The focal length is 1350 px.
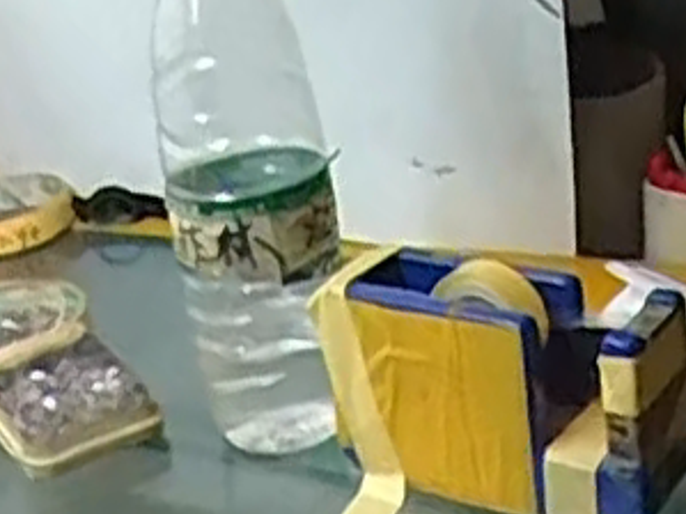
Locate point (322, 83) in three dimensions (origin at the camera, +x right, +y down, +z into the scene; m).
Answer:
(-0.011, -0.093, 0.729)

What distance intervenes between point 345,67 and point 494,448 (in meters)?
0.287

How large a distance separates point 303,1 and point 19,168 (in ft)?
1.010

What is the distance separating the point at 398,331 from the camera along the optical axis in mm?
493

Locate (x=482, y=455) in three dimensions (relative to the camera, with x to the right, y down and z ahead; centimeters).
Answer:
(5.2, 7.3, 49.5)

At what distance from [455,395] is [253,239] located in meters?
0.101

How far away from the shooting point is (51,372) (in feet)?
2.137

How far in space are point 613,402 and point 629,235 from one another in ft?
0.825

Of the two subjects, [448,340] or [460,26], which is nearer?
[448,340]

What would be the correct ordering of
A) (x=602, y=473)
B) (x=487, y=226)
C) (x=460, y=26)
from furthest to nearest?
1. (x=487, y=226)
2. (x=460, y=26)
3. (x=602, y=473)

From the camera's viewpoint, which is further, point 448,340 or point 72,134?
point 72,134

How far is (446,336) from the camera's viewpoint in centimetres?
48.2

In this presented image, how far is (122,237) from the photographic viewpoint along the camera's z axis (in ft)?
2.781

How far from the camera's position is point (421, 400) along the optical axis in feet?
1.639

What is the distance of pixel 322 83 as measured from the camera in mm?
729

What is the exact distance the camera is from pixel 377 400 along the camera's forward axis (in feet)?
1.679

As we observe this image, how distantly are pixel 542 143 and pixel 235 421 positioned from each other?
0.213 meters

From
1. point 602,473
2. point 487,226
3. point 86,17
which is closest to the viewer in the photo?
point 602,473

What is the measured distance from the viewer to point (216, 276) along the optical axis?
53.4 centimetres

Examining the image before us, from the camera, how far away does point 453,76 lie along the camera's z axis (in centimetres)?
67.5

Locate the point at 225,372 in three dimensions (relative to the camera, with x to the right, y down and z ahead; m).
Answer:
(-0.048, 0.047, 0.556)

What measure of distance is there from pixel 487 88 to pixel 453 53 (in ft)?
0.079

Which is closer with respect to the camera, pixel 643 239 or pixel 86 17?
pixel 643 239
